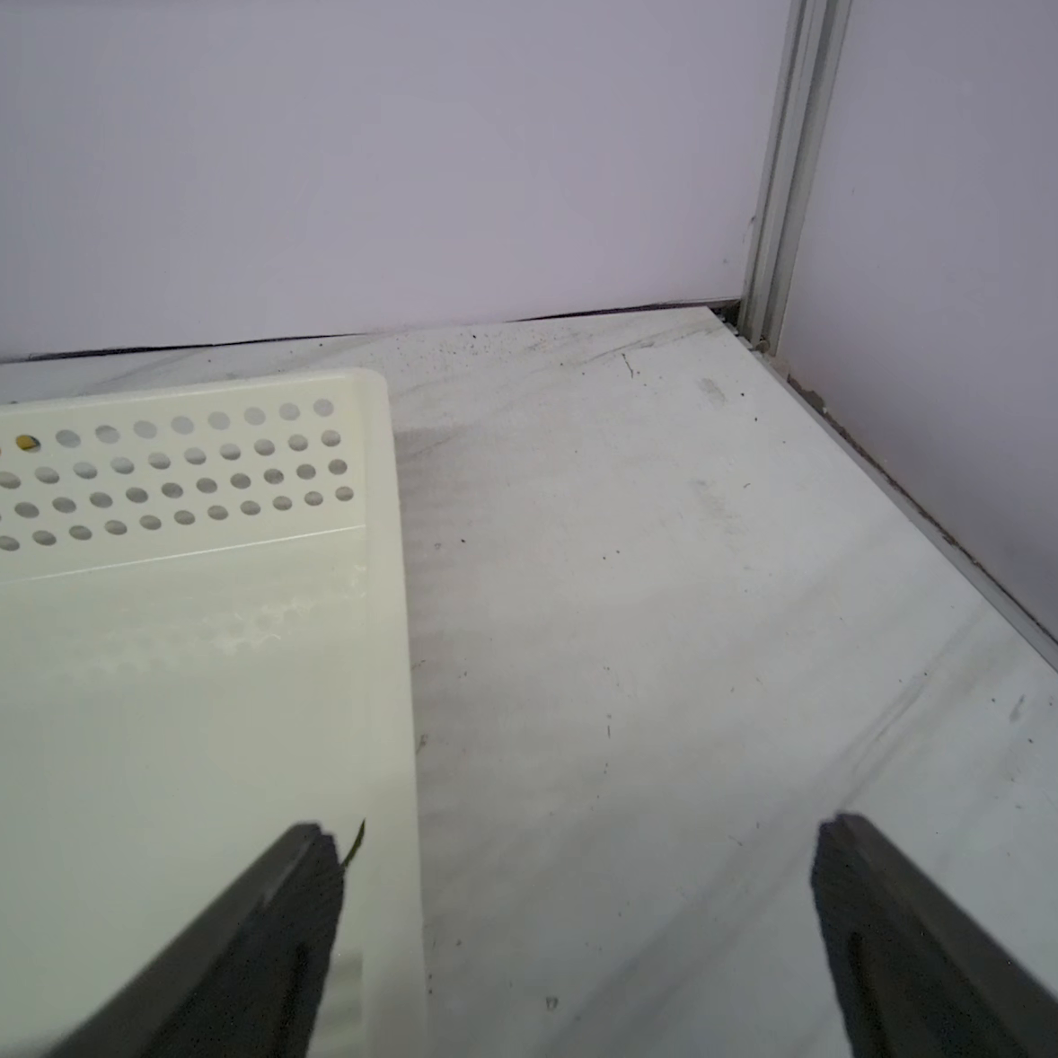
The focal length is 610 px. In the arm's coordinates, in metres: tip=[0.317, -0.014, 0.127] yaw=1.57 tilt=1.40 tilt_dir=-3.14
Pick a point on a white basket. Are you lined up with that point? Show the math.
White basket: at (92, 484)
Spot straight below the gripper: below the image
Gap right in the image ≈ -0.217 m
Gap up in the image ≈ 0.174 m
Image right, in the arm's axes = (cos(yaw), sin(yaw)) = (cos(1.57), sin(1.57)) = (0.001, 1.000)
Image up, in the arm's axes = (-sin(yaw), cos(yaw)) = (-1.000, 0.001)
Move = gap right × image right + gap up × image up = -0.217 × (0.001, 1.000) + 0.174 × (-1.000, 0.001) = (-0.174, -0.217) m
Goal = tip + move = (0.317, -0.014) + (-0.174, -0.217) = (0.143, -0.231) m
Distance to move = √((-0.174)² + (-0.217)²) = 0.278 m
Lined up (within 0.02 m)? 0.278 ≥ 0.02, so no
